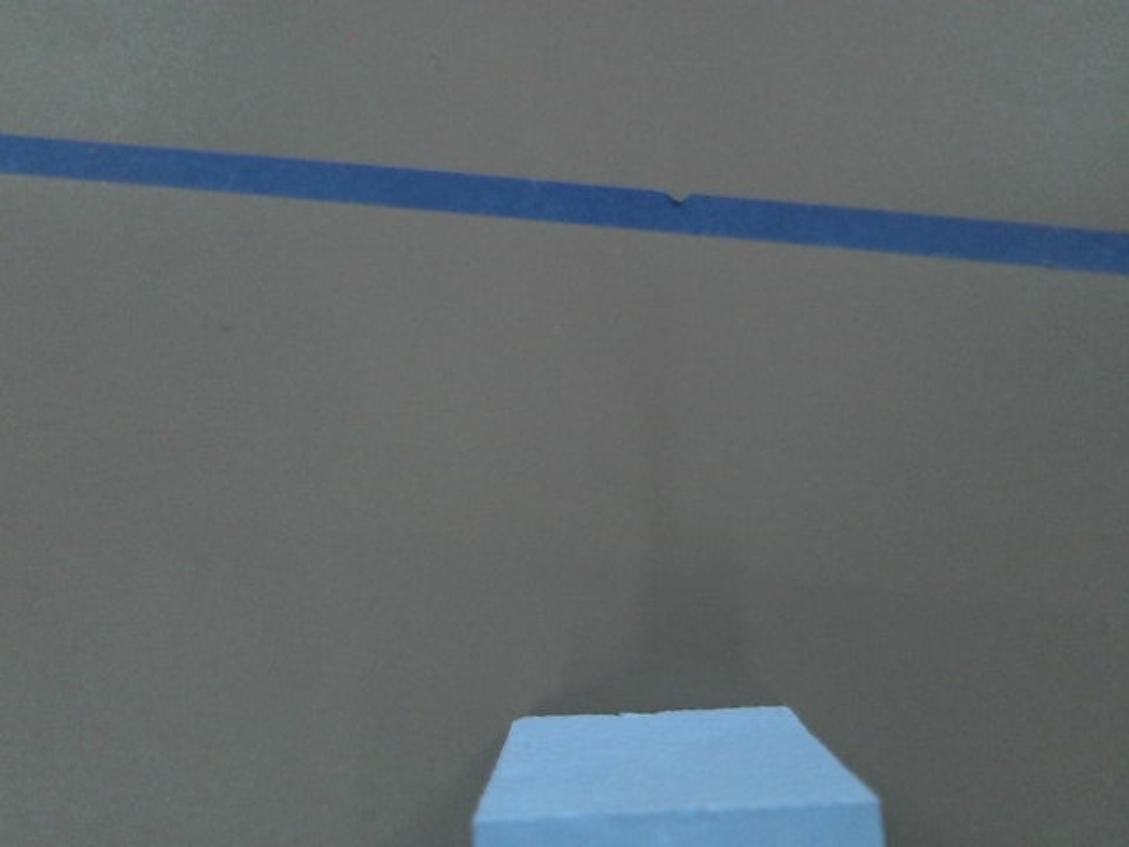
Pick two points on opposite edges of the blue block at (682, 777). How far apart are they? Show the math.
Actual size ≈ 5.8 cm
Opposite edges: (493, 777), (854, 777)
Size in pixels = 854 - 493 = 361 px
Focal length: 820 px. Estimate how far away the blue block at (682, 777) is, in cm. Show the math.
Depth = focal length × actual size / size in pixels = 820 × 5.8 / 361 = 13.2 cm
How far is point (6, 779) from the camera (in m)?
0.189
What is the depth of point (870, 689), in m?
0.182
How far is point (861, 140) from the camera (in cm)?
19.6
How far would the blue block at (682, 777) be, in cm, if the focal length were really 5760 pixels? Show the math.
Depth = focal length × actual size / size in pixels = 5760 × 5.8 / 361 = 92.5 cm
